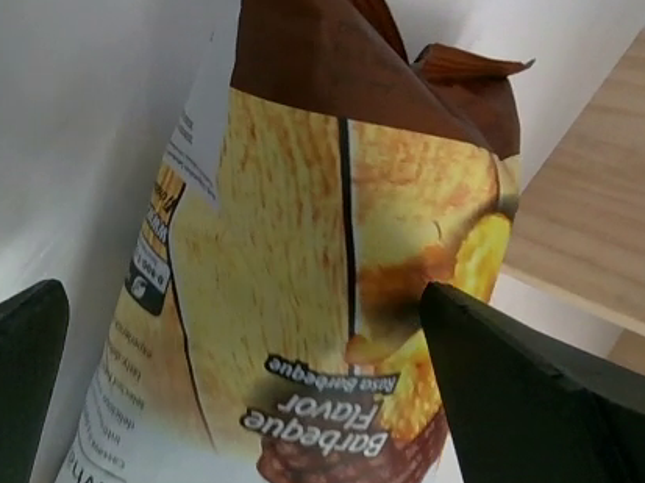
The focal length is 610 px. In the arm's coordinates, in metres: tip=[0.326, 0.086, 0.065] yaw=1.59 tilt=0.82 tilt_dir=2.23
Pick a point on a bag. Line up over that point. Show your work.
Bag: at (261, 435)
Where the gripper would land: (247, 297)
Offset right in the picture ≈ -0.001 m
Offset up in the picture ≈ -0.039 m
Picture right, in the arm's axes = (cos(yaw), sin(yaw)) = (cos(1.59), sin(1.59)) = (-0.019, 1.000)
Picture up, in the arm's axes = (-sin(yaw), cos(yaw)) = (-1.000, -0.019)
Move = offset right × picture right + offset up × picture up = -0.001 × (-0.019, 1.000) + (-0.039) × (-1.000, -0.019) = (0.039, 0.000) m
New position = tip + move = (0.326, 0.086) + (0.039, 0.000) = (0.365, 0.086) m
Length of the move = √(0.039² + 0.000²) = 0.039 m
Lined up before the move (within 0.02 m)? 0.039 ≥ 0.02, so no
